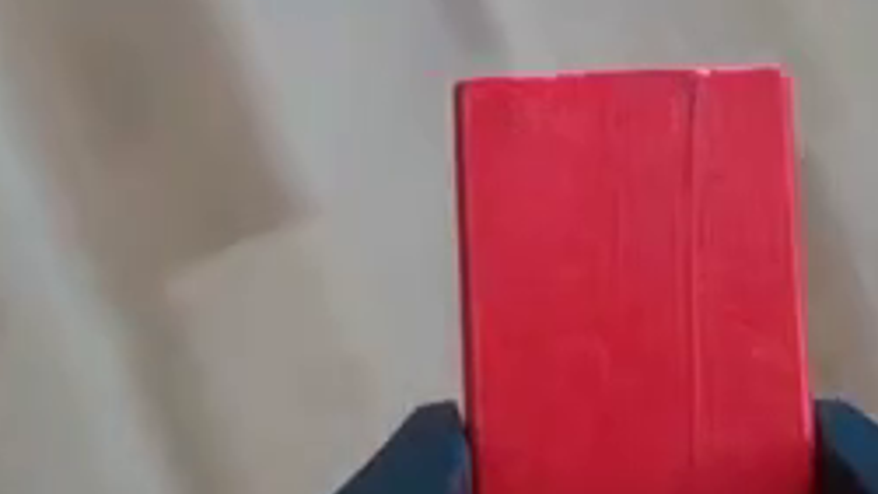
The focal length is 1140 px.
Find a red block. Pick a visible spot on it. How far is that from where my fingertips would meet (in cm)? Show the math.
Where the fingertips would meet: pixel (631, 457), depth ≈ 10.9 cm
Red block: pixel (627, 166), depth ≈ 9.5 cm
Ahead = object depth - fingertip depth = 9.5 - 10.9 = -1.4 cm
Right of the fingertips ≈ -0.2 cm
Down from the fingertips ≈ -2.7 cm
Distance = sqrt(ahead^2 + right^2 + down^2) = sqrt((-1.4)^2 + (-0.2)^2 + (-2.7)^2) = 3.0 cm
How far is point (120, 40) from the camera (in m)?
0.204
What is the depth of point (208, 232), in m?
0.204
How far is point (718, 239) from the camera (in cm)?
9.5
